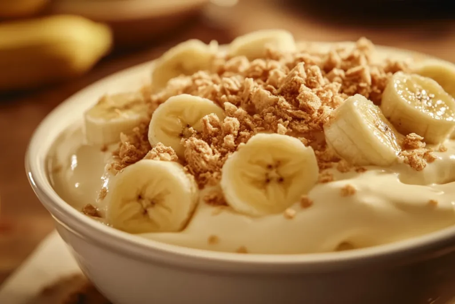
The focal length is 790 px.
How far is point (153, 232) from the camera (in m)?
0.244
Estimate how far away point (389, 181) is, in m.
0.243
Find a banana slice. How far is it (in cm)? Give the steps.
Location: (269, 174)
Edges: (224, 193), (313, 154)
Size in pixels = sqrt((313 - 224)**2 + (193 - 154)**2) = 97 px
Actual size ~ 3.0 cm
Depth = focal length * actual size / size in pixels = 790 * 3.0 / 97 = 24.4 cm
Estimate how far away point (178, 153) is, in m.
0.267
